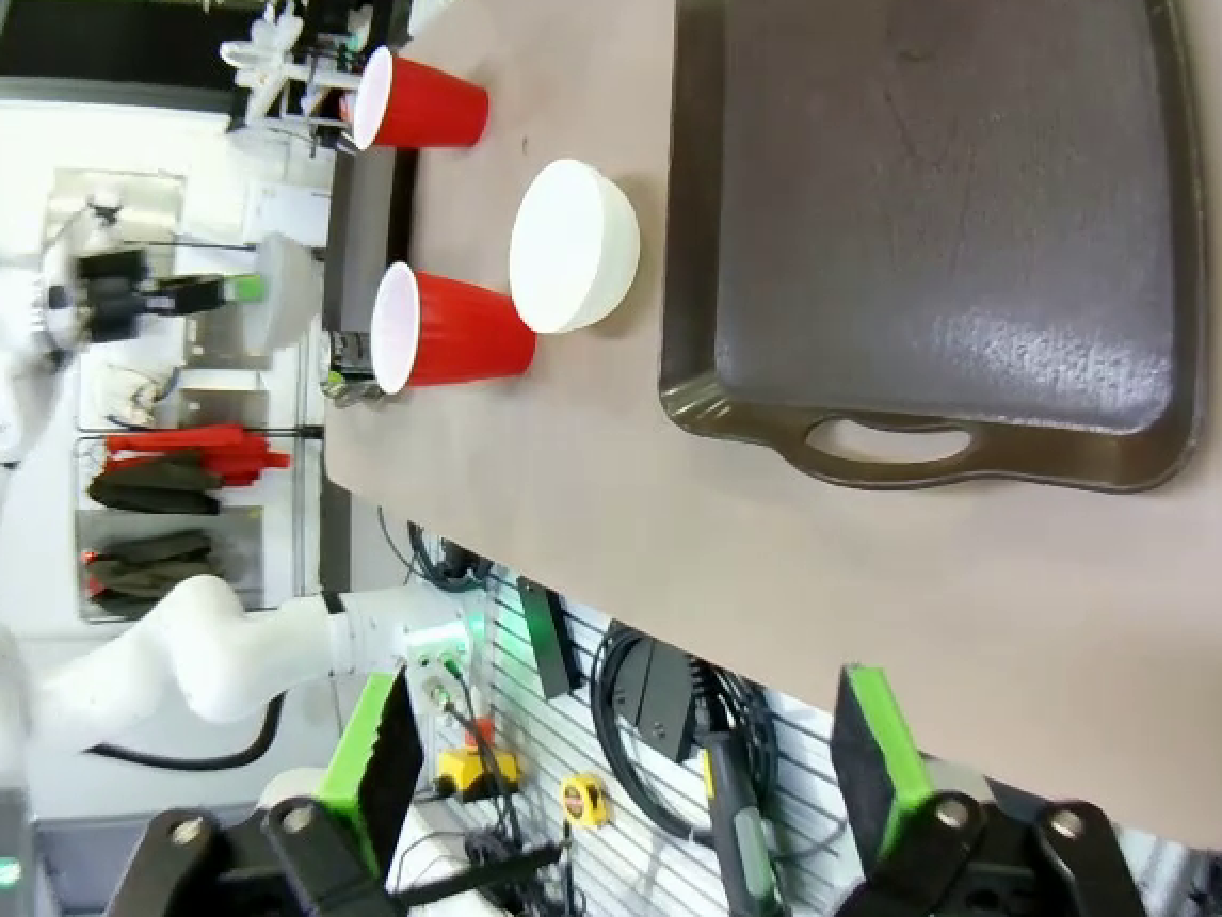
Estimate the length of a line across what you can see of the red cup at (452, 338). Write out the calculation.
True span ≈ 8.0 cm
Edge pixels: (444, 278), (459, 383)
Apparent span = √((459 - 444)² + (383 - 278)²) = 106 px
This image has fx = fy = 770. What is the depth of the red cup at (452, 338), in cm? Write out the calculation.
Distance = focal length × true span / apparent span = 770 × 8.0 / 106 = 58.1 cm
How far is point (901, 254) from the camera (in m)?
0.32
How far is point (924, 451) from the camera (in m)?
0.32
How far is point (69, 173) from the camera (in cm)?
297.7
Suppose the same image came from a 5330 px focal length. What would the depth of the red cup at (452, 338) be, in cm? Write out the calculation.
Distance = focal length × true span / apparent span = 5330 × 8.0 / 106 = 402.3 cm
